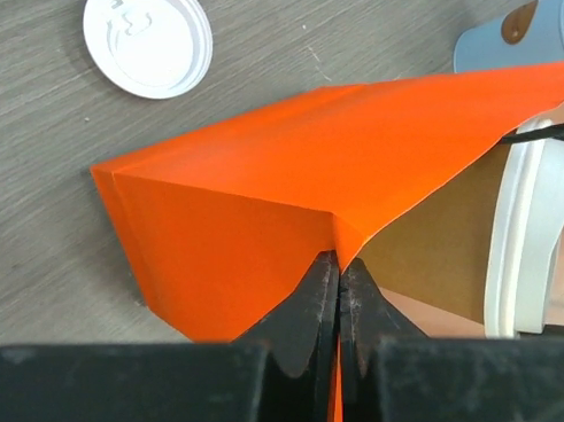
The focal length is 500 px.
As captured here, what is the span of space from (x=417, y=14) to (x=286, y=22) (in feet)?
0.56

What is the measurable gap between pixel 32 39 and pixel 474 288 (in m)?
0.33

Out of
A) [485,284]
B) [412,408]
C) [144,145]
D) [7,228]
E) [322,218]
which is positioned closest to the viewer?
[412,408]

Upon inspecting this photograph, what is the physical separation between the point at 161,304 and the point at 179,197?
0.12 metres

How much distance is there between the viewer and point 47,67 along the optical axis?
360mm

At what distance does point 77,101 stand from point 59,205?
0.07m

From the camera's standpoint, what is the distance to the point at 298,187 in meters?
0.17

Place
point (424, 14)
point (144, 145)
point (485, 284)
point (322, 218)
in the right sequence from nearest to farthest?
point (322, 218) → point (485, 284) → point (144, 145) → point (424, 14)

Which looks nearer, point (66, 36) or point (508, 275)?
point (508, 275)

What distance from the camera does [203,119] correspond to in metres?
0.41

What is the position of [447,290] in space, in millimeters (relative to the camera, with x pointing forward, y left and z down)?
(182, -63, 30)

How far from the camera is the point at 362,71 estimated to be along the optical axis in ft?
1.60

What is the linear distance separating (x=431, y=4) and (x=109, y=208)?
16.23 inches

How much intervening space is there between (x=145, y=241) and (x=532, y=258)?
220 millimetres

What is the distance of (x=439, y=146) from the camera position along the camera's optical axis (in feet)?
0.56

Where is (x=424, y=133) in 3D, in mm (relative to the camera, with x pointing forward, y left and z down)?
(190, -56, -31)

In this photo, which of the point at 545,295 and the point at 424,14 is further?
the point at 424,14

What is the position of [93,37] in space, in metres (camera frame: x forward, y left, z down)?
(0.361, 0.129, -0.121)

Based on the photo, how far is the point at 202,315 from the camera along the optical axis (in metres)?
0.27

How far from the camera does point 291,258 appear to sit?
0.17 m

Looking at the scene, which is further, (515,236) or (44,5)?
(44,5)

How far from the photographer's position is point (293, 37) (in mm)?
452

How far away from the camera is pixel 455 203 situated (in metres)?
0.18
